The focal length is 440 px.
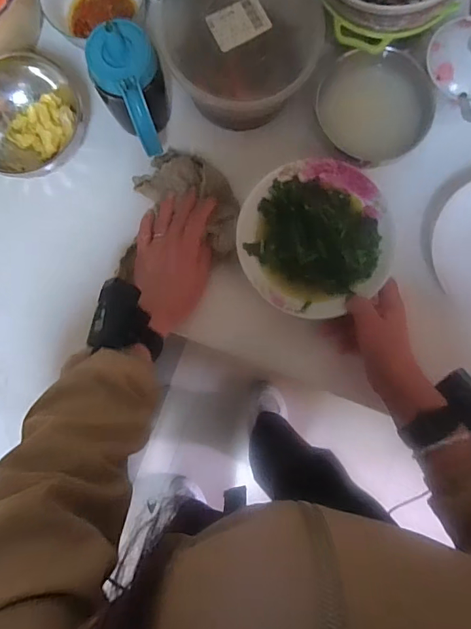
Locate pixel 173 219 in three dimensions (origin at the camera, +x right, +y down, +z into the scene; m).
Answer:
(-0.072, -0.110, 0.514)

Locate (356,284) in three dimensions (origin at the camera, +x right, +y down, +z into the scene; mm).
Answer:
(140, -34, 510)

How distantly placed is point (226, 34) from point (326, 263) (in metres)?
0.26

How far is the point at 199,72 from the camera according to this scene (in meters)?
0.52

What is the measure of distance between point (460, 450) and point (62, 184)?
0.53 meters

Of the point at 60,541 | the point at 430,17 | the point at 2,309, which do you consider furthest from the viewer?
the point at 2,309

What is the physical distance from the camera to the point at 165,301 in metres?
0.49

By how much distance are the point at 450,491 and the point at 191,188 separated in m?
0.41

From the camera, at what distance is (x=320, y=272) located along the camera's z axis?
19.84 inches

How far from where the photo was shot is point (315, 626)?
0.20 metres

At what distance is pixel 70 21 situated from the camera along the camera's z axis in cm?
53.2

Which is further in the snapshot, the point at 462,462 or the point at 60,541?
the point at 462,462

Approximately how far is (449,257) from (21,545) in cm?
52.8

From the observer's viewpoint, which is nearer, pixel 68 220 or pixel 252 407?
pixel 68 220

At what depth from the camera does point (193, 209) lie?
509 millimetres

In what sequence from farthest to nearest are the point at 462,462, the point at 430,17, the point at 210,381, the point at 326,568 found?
1. the point at 210,381
2. the point at 430,17
3. the point at 462,462
4. the point at 326,568

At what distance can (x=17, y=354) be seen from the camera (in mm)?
538

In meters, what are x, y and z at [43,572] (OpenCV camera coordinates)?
(-0.119, 0.160, 0.275)

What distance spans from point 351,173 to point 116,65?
274 millimetres

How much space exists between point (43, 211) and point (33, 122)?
4.03 inches

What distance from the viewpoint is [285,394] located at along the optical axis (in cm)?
132.7

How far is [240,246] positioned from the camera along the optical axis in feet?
1.65
